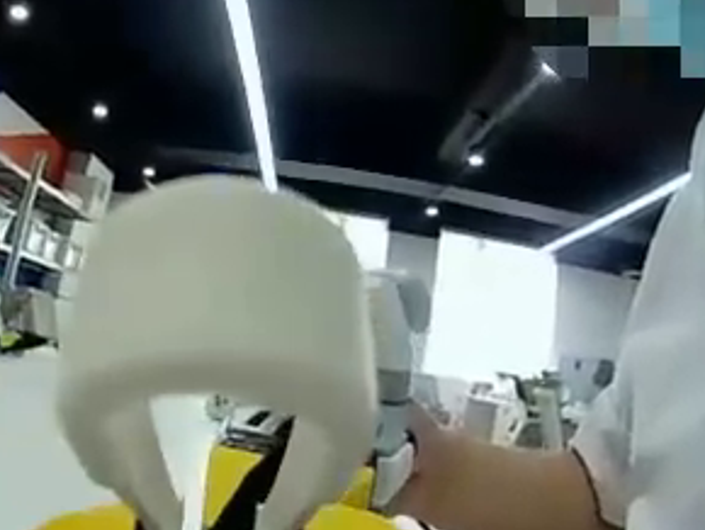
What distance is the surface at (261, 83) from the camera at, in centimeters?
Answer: 331.9 cm
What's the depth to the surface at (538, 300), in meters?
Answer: 6.335 m
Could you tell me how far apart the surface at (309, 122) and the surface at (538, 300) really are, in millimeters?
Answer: 3750 mm
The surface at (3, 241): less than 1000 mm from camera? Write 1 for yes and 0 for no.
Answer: 0
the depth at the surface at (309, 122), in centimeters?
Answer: 447.2 cm
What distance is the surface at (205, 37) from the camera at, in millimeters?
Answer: 3175 mm
